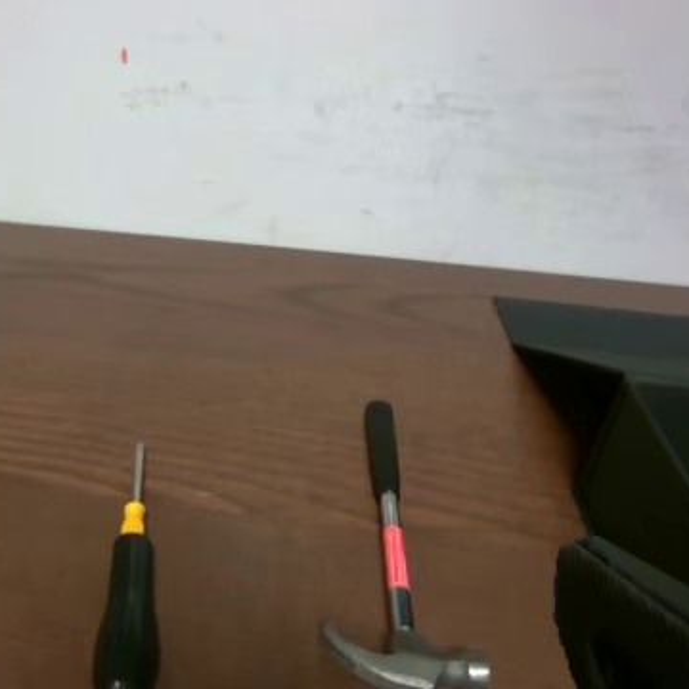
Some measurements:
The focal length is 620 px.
How far away from the fingertips is the screwdriver at (127,644)? -> 6.9 in.
